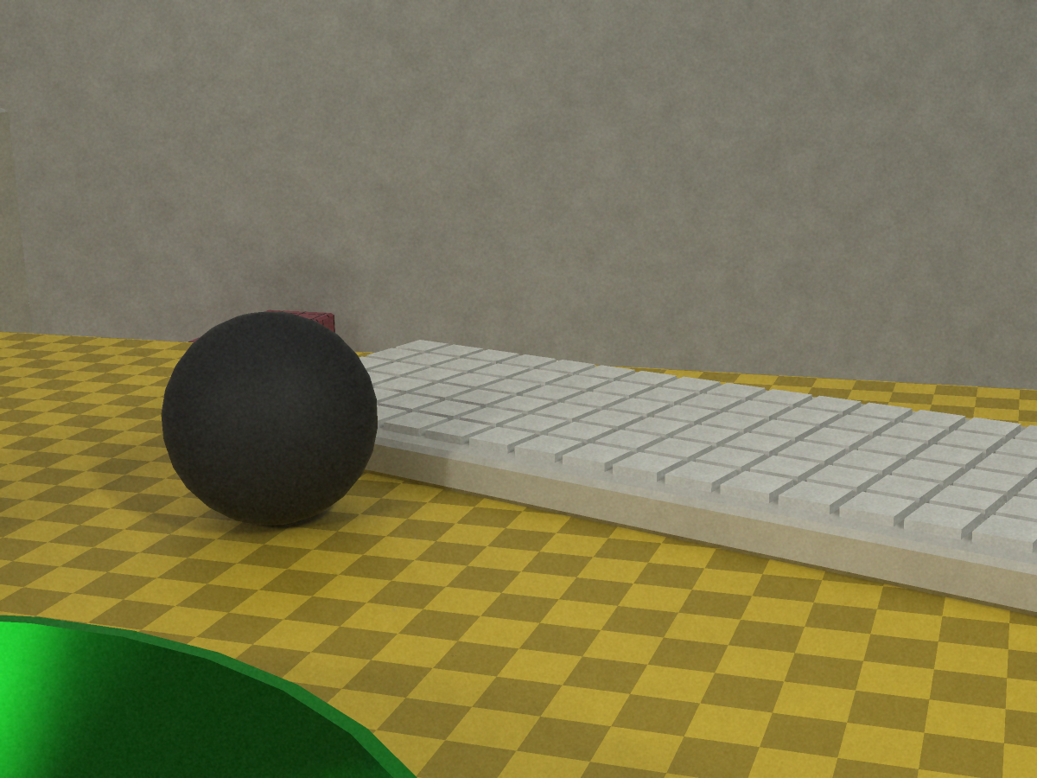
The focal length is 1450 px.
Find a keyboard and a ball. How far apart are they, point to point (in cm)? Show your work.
Keyboard: pixel (722, 465), depth ≈ 45.2 cm
Ball: pixel (270, 418), depth ≈ 42.1 cm
Offset in the image plane ≈ 13.7 cm
Depth offset = 45.2 − 42.1 = 3.1 cm
Total distance = √(offset in the image plane² + depth offset²) = √(13.7² + 3.1²) = 14.0 cm
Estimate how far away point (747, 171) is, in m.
2.531
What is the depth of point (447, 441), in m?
0.492
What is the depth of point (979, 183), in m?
2.550
